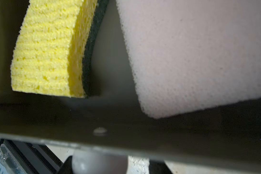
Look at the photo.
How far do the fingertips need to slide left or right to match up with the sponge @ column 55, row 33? 43mm to the left
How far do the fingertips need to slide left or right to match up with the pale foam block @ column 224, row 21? 53mm to the right
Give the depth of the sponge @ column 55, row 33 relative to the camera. 117mm
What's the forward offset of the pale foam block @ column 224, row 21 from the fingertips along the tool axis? 18mm
